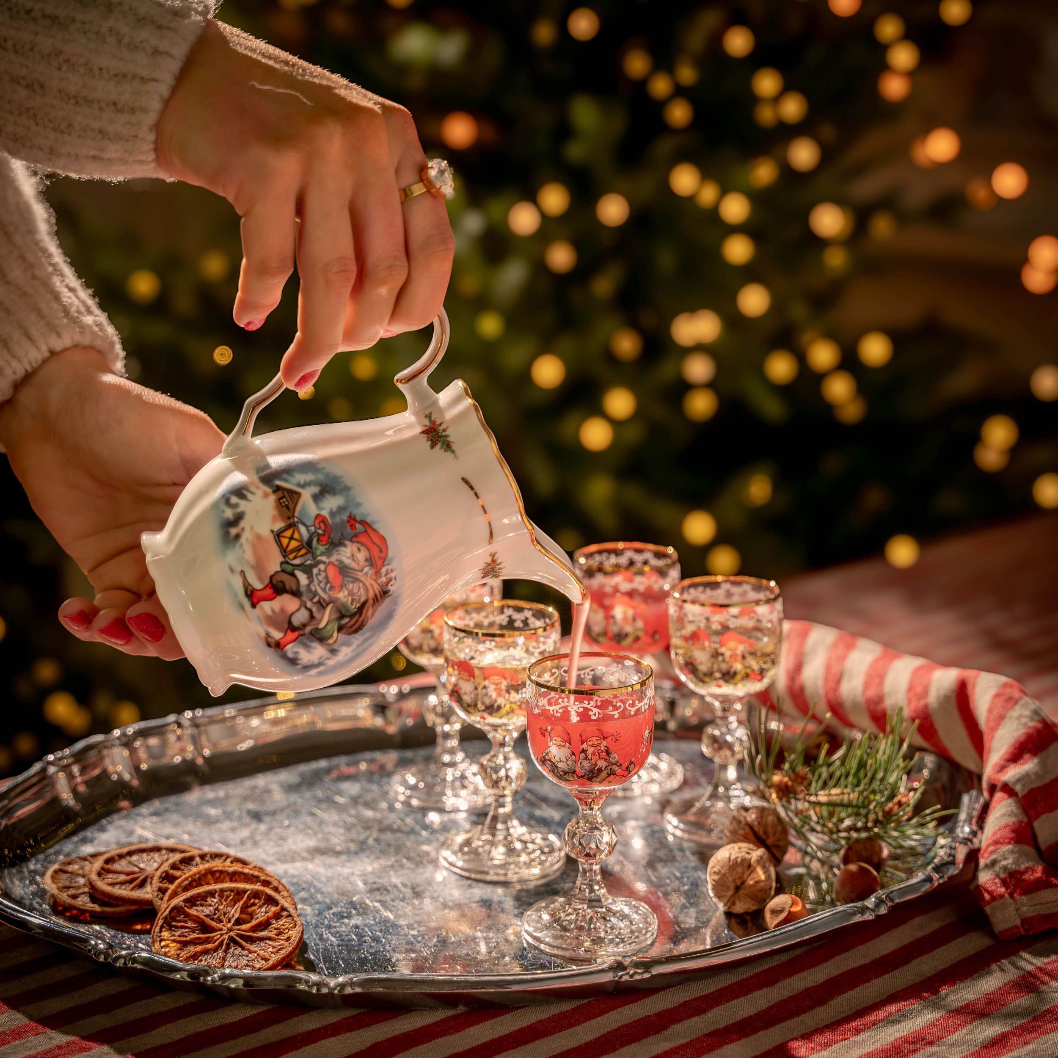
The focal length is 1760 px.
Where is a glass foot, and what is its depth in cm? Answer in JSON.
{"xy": [589, 927], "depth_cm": 71.9}
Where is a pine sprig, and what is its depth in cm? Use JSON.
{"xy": [847, 789], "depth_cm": 76.9}
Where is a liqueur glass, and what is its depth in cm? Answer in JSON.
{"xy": [589, 771], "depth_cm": 72.5}
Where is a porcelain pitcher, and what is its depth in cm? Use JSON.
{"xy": [342, 535], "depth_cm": 64.4}
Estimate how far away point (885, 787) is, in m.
0.764
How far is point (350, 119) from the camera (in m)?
0.598
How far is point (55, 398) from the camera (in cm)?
75.5
